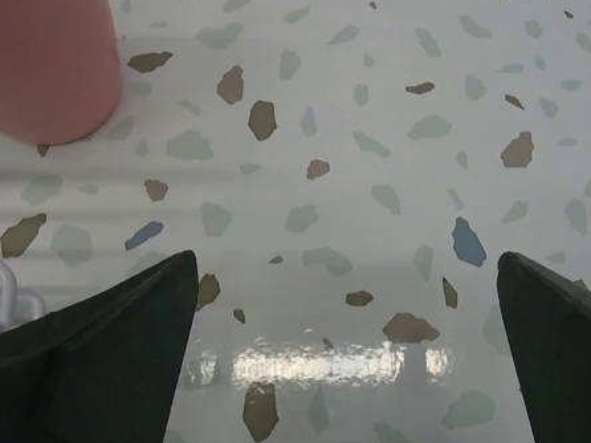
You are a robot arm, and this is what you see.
> remaining end effector advance to the pink cup near column 9, row 3? Reply in plain English.
About 5.1 centimetres, forward only.
> How far left/right must the TCP travel to sit in line with the pink cup near column 9, row 3? Reply in plain English.
It comes to 9.3 centimetres left.
